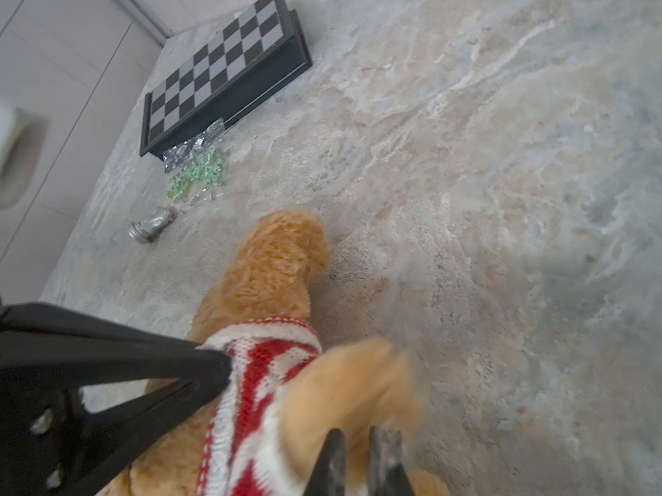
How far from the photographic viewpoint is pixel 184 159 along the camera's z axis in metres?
0.454

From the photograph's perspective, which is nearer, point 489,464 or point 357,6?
point 489,464

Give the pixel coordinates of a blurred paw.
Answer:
[351, 379]

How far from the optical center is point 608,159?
0.666 feet

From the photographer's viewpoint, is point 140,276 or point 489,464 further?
point 140,276

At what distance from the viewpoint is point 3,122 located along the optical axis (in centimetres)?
9.6

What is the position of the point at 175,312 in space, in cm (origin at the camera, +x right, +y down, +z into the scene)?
(-16.6, 6.5, 36.2)

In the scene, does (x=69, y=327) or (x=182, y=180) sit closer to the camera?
(x=69, y=327)

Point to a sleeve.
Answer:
(255, 379)

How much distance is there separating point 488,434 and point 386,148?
223mm

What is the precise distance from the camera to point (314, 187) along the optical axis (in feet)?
1.071

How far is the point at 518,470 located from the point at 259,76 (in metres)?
0.427

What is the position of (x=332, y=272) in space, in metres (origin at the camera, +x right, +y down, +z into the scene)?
(0.002, 0.021, 0.279)

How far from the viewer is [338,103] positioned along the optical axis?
353 mm

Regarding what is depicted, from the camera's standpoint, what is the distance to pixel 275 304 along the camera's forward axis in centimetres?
19.3

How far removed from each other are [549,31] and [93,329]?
351 millimetres

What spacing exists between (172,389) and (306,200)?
20.9 centimetres

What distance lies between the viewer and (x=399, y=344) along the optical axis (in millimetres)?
228

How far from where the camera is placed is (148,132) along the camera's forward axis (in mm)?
465
